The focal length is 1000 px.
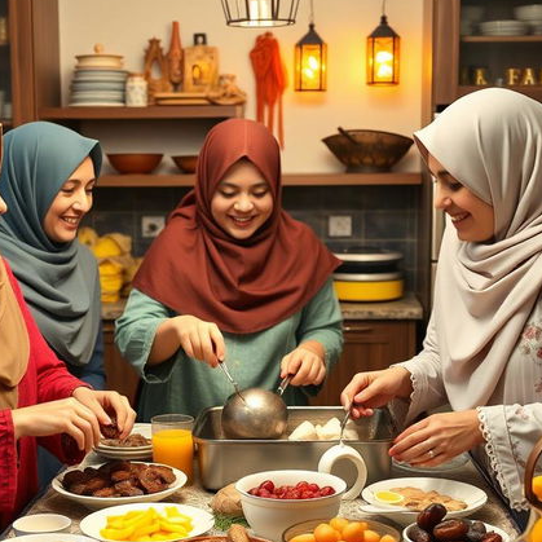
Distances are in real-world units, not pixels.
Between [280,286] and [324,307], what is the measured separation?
0.47ft

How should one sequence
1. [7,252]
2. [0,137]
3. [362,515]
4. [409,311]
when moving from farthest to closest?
1. [409,311]
2. [7,252]
3. [0,137]
4. [362,515]

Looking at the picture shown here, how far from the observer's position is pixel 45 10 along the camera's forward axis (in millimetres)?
4369

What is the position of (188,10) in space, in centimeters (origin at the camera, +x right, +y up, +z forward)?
(-38, 118, 453)

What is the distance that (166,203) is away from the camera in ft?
15.3

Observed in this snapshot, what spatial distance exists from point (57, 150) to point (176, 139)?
2.01 m

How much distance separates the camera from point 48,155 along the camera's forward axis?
2604 millimetres

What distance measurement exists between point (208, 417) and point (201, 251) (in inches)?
30.2

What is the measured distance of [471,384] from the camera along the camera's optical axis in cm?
198

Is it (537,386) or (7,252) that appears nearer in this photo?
(537,386)

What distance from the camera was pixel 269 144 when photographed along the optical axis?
274 cm

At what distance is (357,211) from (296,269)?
1.89m

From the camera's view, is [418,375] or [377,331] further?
[377,331]

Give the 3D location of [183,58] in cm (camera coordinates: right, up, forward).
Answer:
(-39, 95, 446)

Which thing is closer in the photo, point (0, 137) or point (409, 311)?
point (0, 137)

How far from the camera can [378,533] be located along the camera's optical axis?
58.0 inches

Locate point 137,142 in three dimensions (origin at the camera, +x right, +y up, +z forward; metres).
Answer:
(-0.62, 0.59, 4.60)

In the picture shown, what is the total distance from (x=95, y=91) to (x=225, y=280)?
1.87 m

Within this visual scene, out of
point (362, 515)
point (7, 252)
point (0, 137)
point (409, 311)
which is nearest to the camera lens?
point (362, 515)

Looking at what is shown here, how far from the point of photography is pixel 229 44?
14.8ft

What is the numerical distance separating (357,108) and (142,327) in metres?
2.30

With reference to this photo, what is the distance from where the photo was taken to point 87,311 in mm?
2766

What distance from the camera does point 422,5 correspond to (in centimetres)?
445
